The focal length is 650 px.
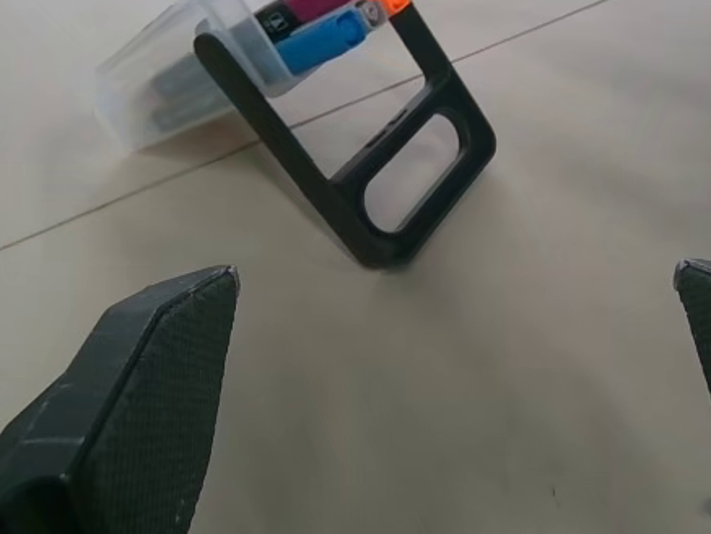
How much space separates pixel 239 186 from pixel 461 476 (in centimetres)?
13.6

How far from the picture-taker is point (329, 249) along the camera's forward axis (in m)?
0.21

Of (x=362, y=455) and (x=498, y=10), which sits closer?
(x=362, y=455)

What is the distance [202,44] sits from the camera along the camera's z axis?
184 millimetres

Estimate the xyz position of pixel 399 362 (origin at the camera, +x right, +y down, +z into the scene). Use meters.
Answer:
(0.012, 0.026, 0.181)

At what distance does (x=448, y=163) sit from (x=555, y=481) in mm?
124

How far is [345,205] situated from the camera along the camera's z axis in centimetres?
19.9

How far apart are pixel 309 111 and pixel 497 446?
6.58 inches

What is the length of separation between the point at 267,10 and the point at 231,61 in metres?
0.02

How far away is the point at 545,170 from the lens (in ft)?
0.76

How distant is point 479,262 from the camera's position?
8.06 inches

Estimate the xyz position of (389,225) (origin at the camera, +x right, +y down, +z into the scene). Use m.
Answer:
(0.012, -0.014, 0.218)

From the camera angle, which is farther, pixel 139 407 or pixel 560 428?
pixel 560 428

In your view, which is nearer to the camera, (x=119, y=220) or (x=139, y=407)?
(x=139, y=407)

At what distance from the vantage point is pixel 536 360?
177 millimetres

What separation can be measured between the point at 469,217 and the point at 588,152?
5.8cm

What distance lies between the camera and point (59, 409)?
6.5 cm

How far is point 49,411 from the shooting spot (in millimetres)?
65

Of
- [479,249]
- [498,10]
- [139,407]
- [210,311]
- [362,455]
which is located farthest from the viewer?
[498,10]

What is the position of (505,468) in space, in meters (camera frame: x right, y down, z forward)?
(0.036, 0.048, 0.155)

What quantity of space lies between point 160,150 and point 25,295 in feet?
0.26

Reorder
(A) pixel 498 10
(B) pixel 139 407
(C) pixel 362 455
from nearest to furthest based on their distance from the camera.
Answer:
(B) pixel 139 407 → (C) pixel 362 455 → (A) pixel 498 10

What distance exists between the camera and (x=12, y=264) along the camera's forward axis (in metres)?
0.23
